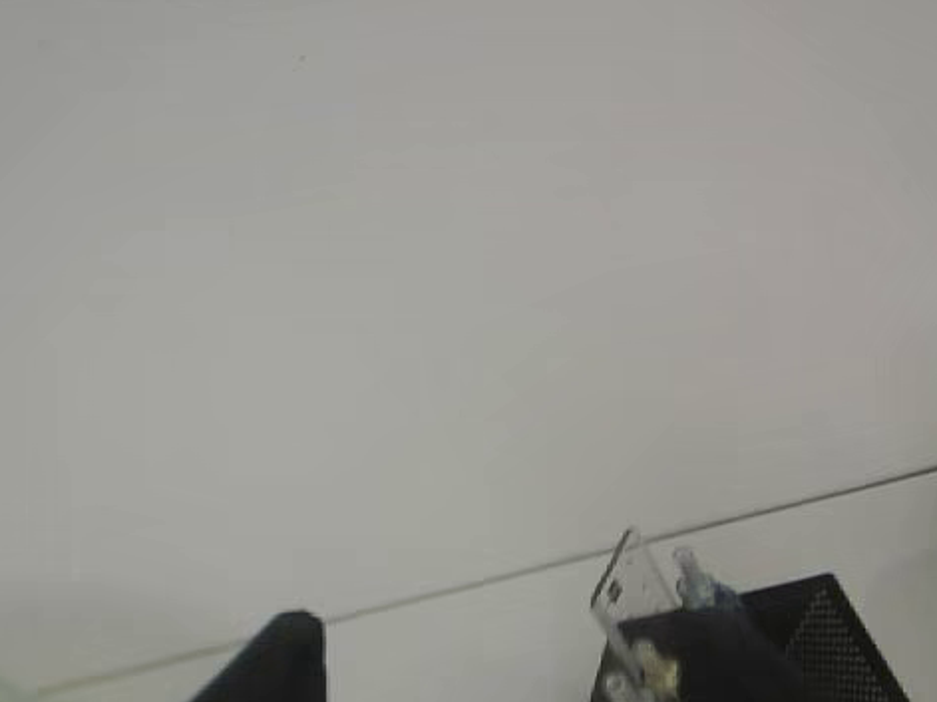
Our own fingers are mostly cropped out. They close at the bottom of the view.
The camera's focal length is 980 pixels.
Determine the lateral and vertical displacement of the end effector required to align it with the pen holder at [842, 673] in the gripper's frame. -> Go 10.3 cm to the right and 10.2 cm down.
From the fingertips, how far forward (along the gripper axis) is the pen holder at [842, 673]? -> The pen holder at [842, 673]: 14.6 cm.
